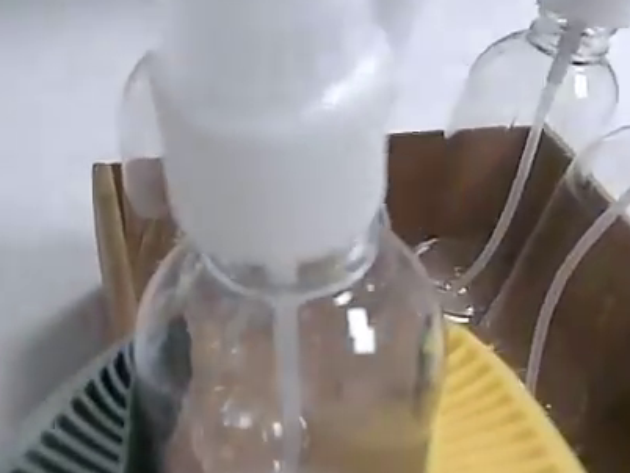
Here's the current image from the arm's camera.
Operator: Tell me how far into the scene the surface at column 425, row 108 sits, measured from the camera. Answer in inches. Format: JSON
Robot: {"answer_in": 15}
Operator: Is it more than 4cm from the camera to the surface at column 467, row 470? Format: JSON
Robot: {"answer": true}
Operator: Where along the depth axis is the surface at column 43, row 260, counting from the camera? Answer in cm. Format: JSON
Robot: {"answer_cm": 25}
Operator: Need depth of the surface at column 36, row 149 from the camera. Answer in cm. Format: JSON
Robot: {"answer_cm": 30}
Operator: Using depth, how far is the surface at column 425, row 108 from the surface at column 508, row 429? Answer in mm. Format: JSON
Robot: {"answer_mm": 291}
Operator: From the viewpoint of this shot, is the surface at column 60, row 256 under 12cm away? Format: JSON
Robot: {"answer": false}
